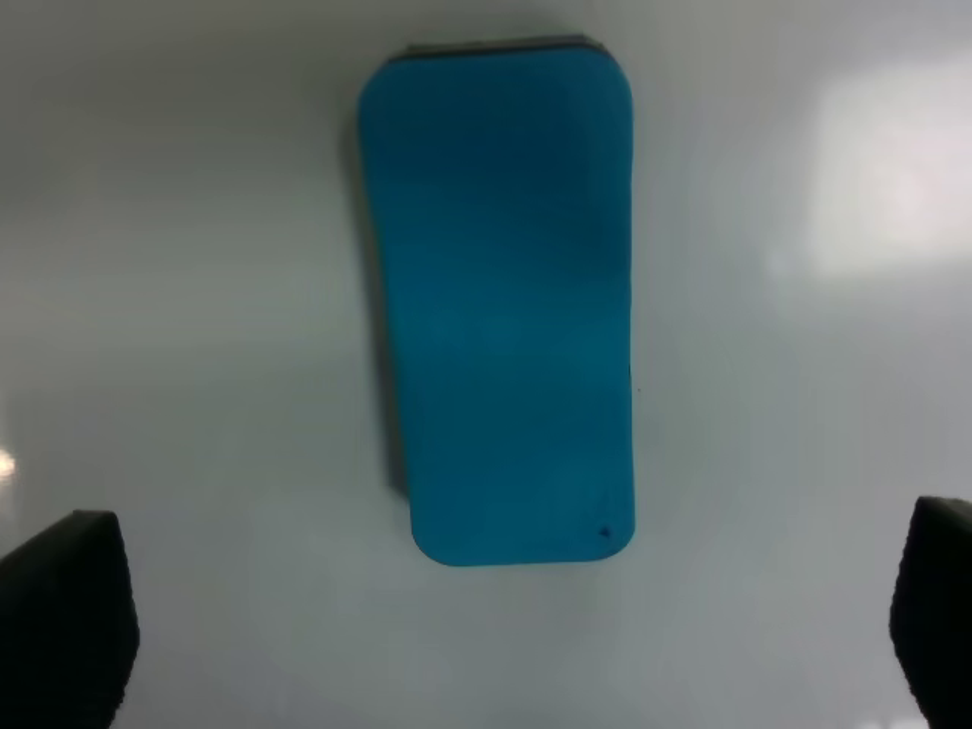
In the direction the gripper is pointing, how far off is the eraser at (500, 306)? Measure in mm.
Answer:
78
